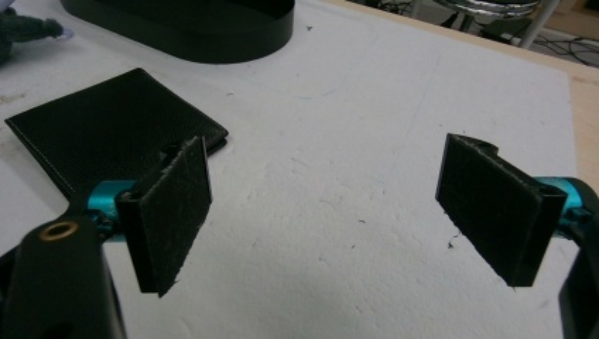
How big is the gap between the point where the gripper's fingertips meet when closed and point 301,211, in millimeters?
78

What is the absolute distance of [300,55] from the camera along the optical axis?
1.010ft

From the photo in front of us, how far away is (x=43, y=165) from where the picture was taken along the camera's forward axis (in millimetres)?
188

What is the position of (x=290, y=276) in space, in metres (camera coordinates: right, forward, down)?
(-0.005, 0.161, 0.056)

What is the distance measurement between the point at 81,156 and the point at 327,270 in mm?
166

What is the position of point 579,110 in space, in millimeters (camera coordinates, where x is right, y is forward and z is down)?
(253, 274, -52)

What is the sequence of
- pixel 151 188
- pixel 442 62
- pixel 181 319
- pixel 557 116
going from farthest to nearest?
pixel 442 62, pixel 557 116, pixel 181 319, pixel 151 188

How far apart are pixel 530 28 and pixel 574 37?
497 millimetres

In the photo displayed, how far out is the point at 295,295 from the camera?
0.506ft

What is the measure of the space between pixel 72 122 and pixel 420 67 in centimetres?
30.3

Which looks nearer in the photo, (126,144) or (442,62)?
(126,144)

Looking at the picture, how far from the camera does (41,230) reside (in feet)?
0.211

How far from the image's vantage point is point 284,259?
0.548ft

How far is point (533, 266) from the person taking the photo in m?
0.074

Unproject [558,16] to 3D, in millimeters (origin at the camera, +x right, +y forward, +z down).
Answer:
(1528, 1798, -900)

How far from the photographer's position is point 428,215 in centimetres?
19.1

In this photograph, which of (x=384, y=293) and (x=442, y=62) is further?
(x=442, y=62)

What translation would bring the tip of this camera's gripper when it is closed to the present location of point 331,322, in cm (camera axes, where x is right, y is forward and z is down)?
(0.7, 3.5, 6.7)

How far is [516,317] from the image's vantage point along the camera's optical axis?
154 millimetres

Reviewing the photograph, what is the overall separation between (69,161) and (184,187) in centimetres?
14.6

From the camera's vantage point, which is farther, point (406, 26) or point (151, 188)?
point (406, 26)

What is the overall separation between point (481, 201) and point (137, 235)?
9.1 cm

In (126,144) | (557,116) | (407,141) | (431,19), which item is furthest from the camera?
(431,19)

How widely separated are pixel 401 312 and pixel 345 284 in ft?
0.099

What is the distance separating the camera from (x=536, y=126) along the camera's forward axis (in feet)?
0.839

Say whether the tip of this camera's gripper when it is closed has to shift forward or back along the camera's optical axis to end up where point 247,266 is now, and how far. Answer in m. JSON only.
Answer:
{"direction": "forward", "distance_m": 0.051}

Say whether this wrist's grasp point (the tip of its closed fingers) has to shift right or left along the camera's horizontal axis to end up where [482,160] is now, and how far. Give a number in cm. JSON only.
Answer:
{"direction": "right", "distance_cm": 4.3}
